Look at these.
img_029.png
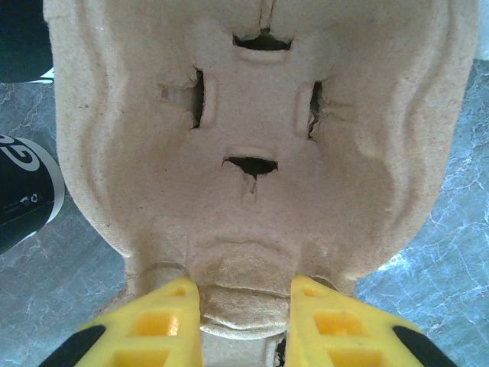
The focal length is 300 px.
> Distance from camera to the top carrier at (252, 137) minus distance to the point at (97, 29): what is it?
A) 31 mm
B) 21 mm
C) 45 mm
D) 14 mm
C
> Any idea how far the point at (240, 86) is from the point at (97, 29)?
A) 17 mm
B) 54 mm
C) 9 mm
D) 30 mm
B
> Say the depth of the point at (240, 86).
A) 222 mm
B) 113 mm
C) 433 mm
B
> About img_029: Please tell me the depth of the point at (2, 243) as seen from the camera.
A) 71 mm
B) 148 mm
B
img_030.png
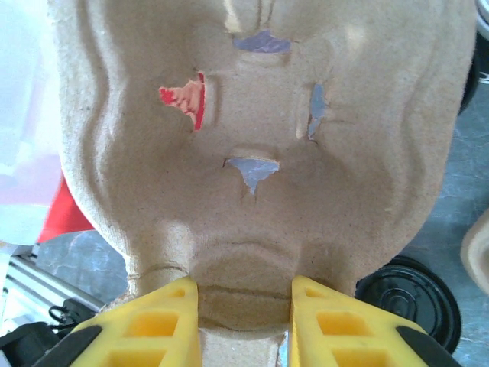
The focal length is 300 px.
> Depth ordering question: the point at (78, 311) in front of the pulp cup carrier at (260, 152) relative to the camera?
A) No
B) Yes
A
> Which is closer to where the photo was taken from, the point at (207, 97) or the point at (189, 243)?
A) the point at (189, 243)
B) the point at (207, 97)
A
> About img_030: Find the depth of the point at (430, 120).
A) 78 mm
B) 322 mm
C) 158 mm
A
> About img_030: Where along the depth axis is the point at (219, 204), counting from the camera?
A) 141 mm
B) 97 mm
B
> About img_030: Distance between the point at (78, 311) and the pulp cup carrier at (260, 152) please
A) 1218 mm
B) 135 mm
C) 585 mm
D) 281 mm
C
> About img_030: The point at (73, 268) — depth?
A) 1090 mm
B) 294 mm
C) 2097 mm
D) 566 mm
D
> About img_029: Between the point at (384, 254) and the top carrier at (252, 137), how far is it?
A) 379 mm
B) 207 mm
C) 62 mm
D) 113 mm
C
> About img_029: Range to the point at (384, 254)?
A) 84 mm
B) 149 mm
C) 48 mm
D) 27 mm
A
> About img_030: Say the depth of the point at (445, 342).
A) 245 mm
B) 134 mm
A
